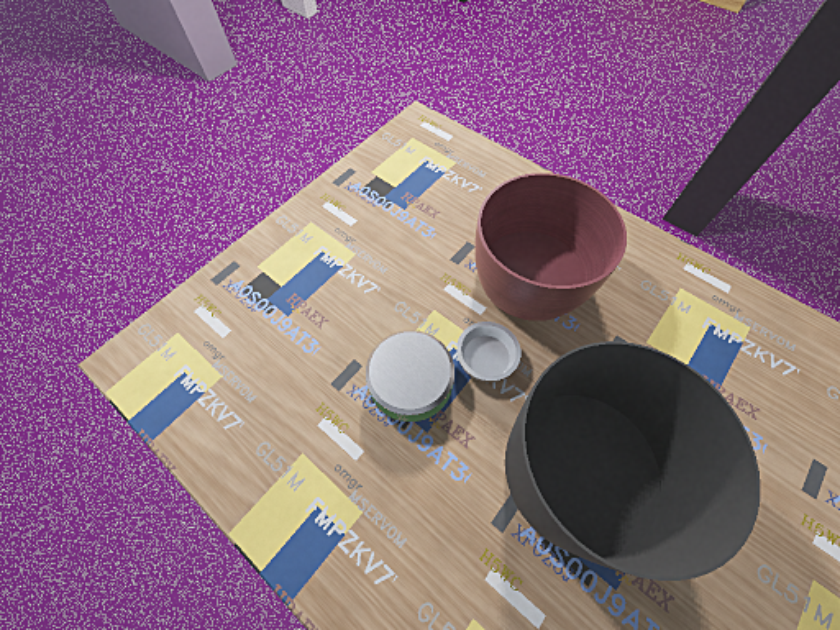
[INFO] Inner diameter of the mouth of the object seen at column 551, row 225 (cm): 13.7
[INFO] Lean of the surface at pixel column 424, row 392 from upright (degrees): 90
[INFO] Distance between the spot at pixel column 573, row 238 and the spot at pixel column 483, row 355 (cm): 18.0
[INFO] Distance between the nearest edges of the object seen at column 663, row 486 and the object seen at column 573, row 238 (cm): 6.7
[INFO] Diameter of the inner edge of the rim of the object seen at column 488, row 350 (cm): 5.5
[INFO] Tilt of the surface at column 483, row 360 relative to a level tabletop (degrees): 0
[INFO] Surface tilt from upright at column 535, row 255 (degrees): 90
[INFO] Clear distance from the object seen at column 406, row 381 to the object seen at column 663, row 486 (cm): 6.4
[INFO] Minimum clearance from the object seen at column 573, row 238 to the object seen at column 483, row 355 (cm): 2.0
